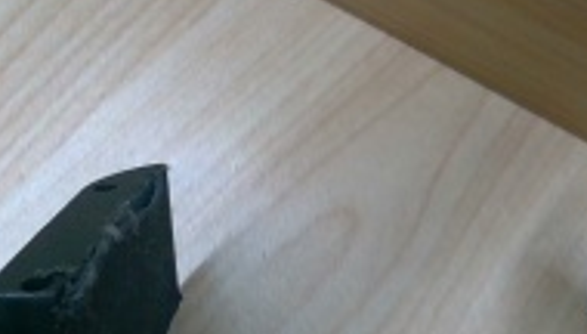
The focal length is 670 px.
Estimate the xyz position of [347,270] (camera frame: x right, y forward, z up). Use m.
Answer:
(0.009, 0.106, -0.017)

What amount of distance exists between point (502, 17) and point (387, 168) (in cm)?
3.1

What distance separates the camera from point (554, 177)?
0.368 ft

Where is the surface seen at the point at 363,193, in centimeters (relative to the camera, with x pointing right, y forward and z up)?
(1.2, 11.2, -0.5)

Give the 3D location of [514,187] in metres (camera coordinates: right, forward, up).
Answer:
(0.038, 0.112, -0.003)

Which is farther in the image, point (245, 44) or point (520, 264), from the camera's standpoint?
point (245, 44)

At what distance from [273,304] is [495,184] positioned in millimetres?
43

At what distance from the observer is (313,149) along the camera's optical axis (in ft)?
0.385

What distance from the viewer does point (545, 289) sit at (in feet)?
0.335

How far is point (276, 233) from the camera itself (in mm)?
110

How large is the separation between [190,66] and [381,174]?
41 millimetres

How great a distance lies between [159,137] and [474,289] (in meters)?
0.060

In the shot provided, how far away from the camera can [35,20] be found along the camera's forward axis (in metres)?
0.135

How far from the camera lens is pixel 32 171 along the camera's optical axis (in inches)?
4.65

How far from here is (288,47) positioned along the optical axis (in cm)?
12.9

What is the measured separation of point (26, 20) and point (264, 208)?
0.204ft

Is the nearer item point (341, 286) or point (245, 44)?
point (341, 286)

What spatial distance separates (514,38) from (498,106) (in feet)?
0.047

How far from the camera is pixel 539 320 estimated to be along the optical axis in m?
0.100

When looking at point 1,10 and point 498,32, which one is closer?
point 498,32

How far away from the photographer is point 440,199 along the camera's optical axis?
0.111 metres
